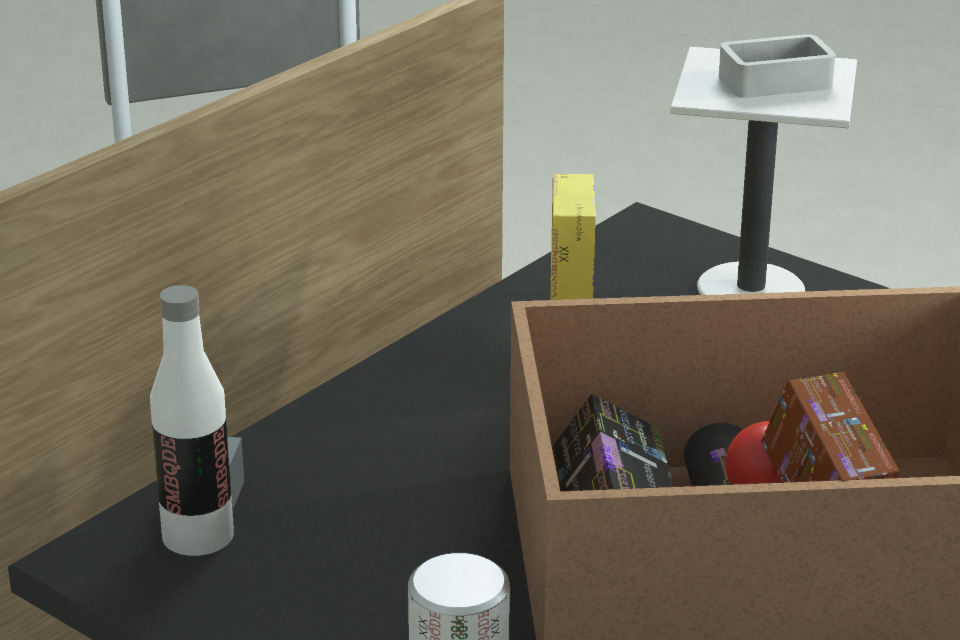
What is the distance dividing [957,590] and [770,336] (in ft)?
1.013

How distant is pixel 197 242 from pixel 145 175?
113 mm

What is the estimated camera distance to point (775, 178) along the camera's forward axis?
452.7 centimetres

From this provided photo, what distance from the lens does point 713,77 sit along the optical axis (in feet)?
6.642

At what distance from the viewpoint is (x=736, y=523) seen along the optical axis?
1.515 meters

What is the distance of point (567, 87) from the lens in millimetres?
4972

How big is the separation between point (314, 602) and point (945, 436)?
587 mm

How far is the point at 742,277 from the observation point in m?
2.108

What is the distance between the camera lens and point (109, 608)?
1.659 m

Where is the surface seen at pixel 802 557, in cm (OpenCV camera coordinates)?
(23.9, 17.6, 153.4)

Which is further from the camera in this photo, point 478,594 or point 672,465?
point 672,465

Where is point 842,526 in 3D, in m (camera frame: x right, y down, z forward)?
(0.267, 0.152, 1.523)

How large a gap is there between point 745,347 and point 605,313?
0.421ft

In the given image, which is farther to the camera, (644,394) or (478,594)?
(644,394)

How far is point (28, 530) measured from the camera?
6.582 ft

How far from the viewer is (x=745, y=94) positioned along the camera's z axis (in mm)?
1979

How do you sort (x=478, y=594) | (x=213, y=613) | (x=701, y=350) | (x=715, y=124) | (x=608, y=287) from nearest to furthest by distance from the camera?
(x=478, y=594) < (x=213, y=613) < (x=701, y=350) < (x=608, y=287) < (x=715, y=124)
